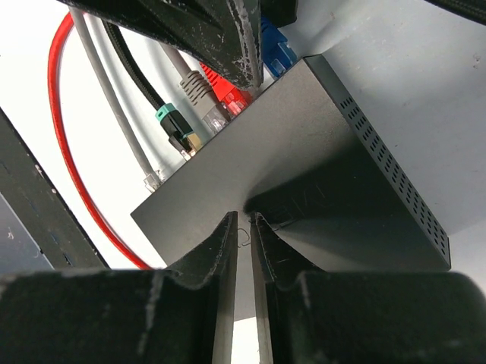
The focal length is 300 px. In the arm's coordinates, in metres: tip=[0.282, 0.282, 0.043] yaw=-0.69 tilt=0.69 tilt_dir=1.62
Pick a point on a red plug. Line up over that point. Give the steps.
Red plug: pixel (235, 98)
Where the gripper would land: (248, 213)
Error right in the image ≈ -0.010 m
Error up in the image ≈ 0.056 m
Image right, in the arm's axes = (cos(yaw), sin(yaw)) = (cos(-0.69), sin(-0.69)) = (0.771, -0.637)
Image up, in the arm's axes = (-sin(yaw), cos(yaw)) = (0.637, 0.771)
Move = error right × image right + error up × image up = -0.010 × (0.771, -0.637) + 0.056 × (0.637, 0.771) = (0.028, 0.050) m
Target = tip + move = (0.282, 0.282) + (0.028, 0.050) = (0.310, 0.332) m
Distance to move = √(0.028² + 0.050²) = 0.057 m
Lined up to begin with (within 0.02 m)? 0.057 ≥ 0.02, so no
